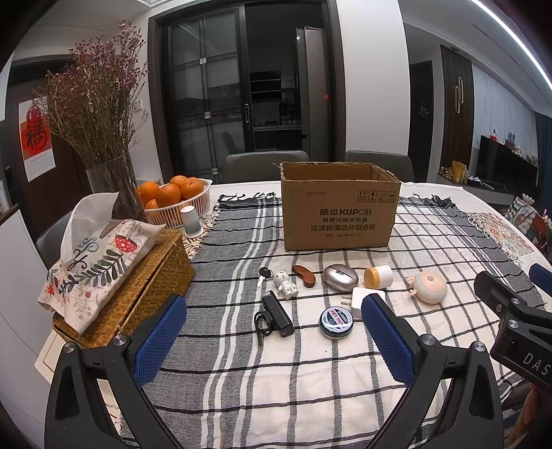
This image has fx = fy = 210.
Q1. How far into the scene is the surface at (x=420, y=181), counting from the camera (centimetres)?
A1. 281.6 cm

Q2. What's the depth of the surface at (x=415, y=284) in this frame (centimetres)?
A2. 29.9 cm

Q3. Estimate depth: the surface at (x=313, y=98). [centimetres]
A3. 156.8 cm

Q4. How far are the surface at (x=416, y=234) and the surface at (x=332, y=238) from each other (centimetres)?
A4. 25.3 cm

